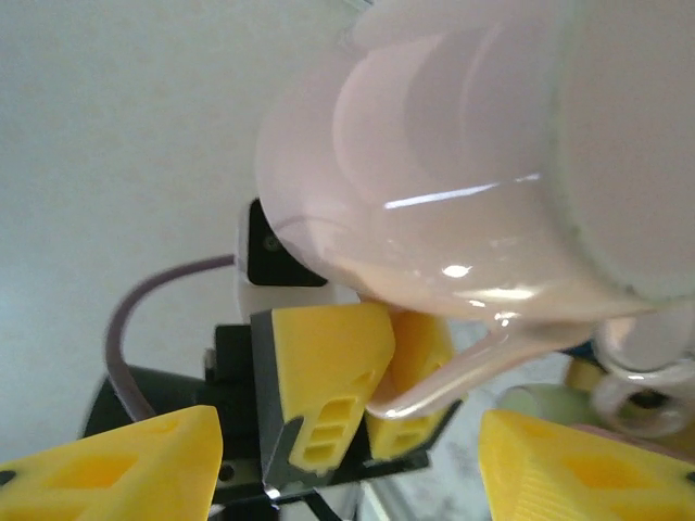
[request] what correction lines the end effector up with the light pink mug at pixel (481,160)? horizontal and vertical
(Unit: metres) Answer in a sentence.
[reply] The end effector points straight at the light pink mug at pixel (481,160) after shifting 0.017 m to the right and 0.060 m up.
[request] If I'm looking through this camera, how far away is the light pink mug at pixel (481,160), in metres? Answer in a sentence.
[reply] From the viewpoint of this photo, the light pink mug at pixel (481,160) is 0.057 m away.
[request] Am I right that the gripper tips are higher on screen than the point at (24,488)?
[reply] Yes.
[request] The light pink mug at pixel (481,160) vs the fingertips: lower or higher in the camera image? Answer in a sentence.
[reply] The light pink mug at pixel (481,160) is higher in the camera image.
